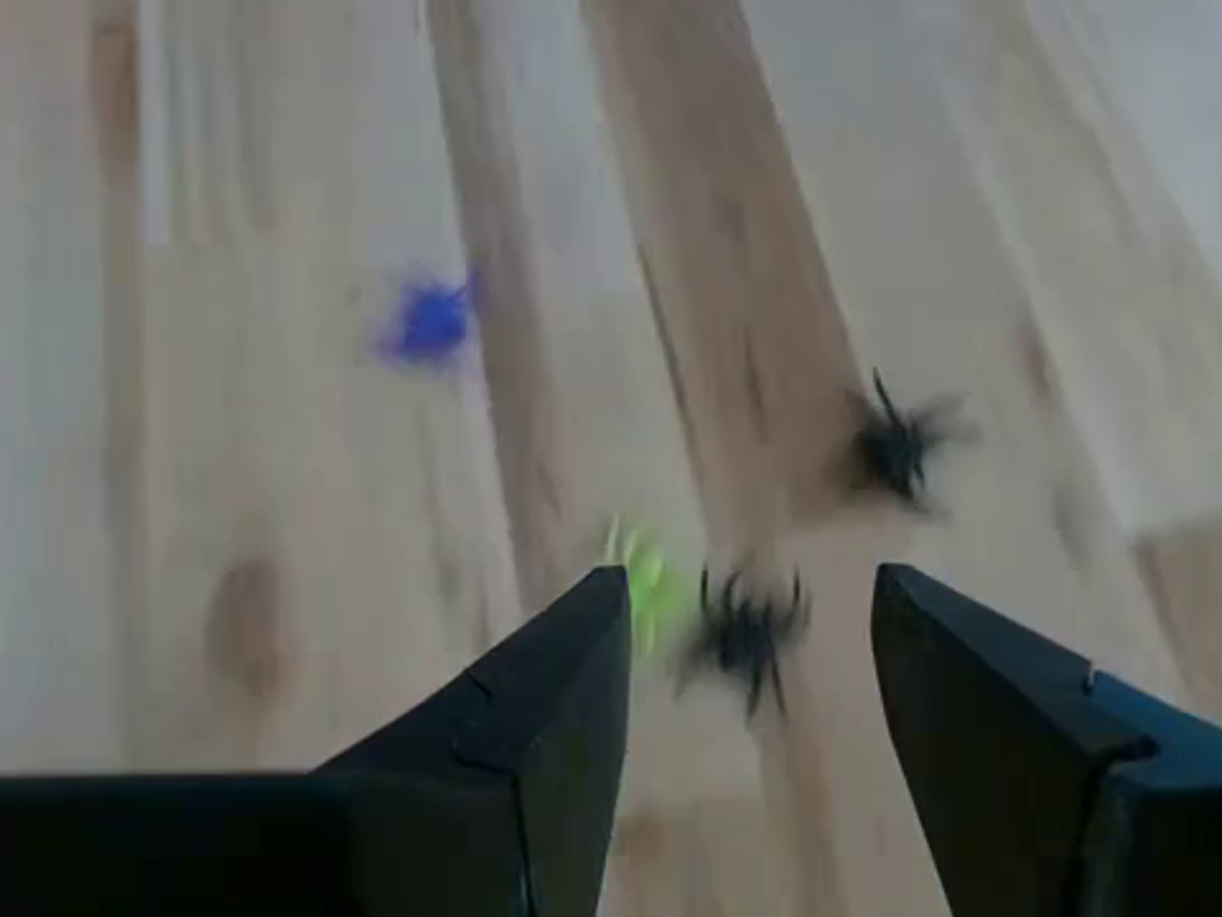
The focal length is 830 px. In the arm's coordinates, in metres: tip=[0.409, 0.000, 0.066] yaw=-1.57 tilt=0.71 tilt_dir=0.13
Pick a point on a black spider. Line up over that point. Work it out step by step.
Black spider: pixel (747, 627)
Spot straight below the gripper: (775, 657)
Gap right in the picture ≈ -0.006 m
Gap up in the picture ≈ 0.006 m
Picture right, in the arm's axes = (cos(yaw), sin(yaw)) = (cos(-1.57), sin(-1.57)) = (0.001, -1.000)
Picture up, in the arm's axes = (-sin(yaw), cos(yaw)) = (1.000, 0.001)
Move = gap right × picture right + gap up × picture up = -0.006 × (0.001, -1.000) + 0.006 × (1.000, 0.001) = (0.006, 0.006) m
Goal = tip + move = (0.409, 0.000) + (0.006, 0.006) = (0.415, 0.006) m
Distance to move = √(0.006² + 0.006²) = 0.008 m
Already lined up (within 0.02 m)? 0.008 < 0.02, so yes
